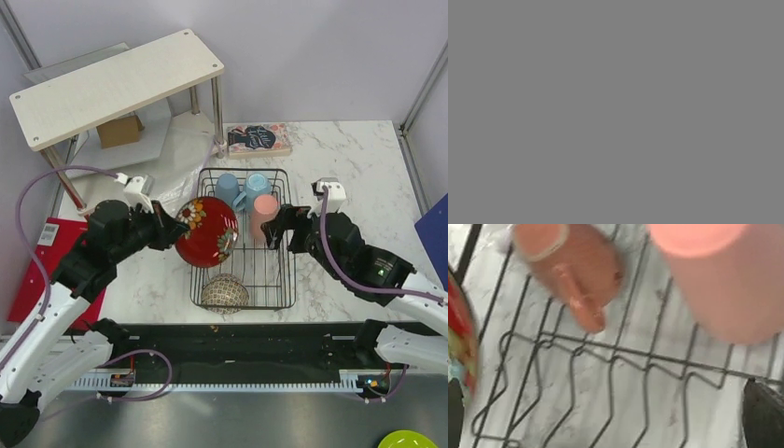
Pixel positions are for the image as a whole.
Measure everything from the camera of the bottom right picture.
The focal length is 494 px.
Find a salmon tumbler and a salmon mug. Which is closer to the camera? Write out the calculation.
Salmon tumbler: at (724, 244), depth ≈ 24.4 cm
Salmon mug: at (566, 255), depth ≈ 34.5 cm
Depths: 24.4 < 34.5
Answer: salmon tumbler
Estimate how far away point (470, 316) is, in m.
0.217
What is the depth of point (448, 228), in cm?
54.5
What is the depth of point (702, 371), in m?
0.386
